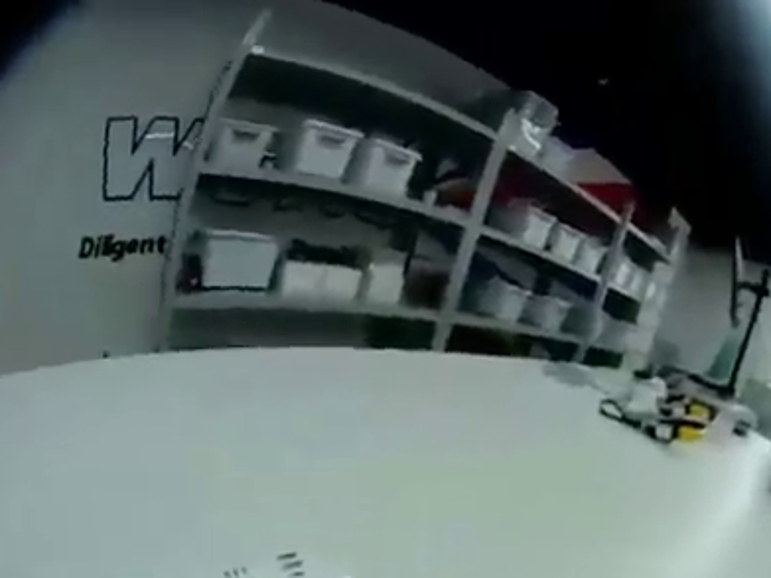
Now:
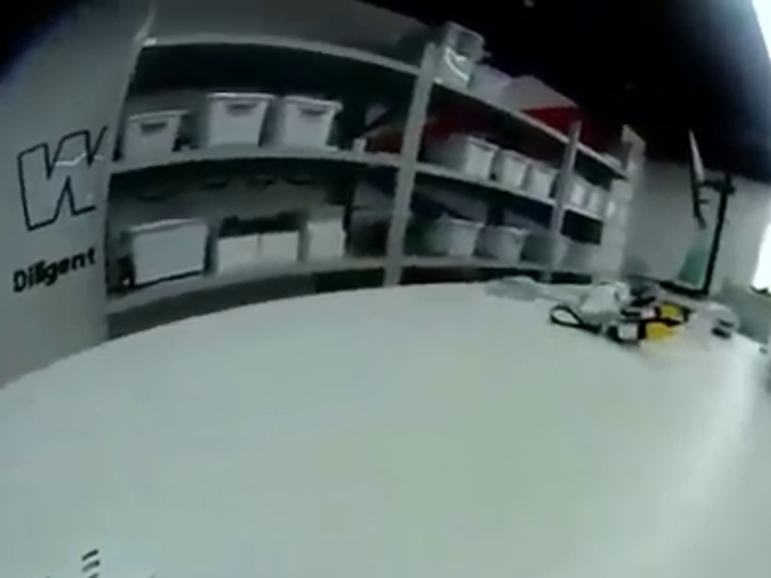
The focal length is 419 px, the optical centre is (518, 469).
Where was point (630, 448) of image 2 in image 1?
[663, 531]
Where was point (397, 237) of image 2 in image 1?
[453, 295]
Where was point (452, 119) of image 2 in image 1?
[517, 185]
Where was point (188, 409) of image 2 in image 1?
[329, 445]
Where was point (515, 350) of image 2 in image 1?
[576, 439]
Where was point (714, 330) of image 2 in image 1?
[734, 430]
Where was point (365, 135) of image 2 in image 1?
[436, 187]
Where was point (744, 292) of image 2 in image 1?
[765, 387]
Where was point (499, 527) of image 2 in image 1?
[586, 573]
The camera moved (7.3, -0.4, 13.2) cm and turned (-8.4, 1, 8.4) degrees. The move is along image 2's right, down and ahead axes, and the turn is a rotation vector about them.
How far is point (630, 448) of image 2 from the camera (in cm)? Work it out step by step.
Same point in image 1: (663, 531)
Lens distortion: too large to triangulate
Depth ~ 34.7 cm
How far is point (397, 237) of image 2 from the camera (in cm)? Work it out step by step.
Same point in image 1: (453, 295)
Lens distortion: too large to triangulate
Depth ~ 204.7 cm
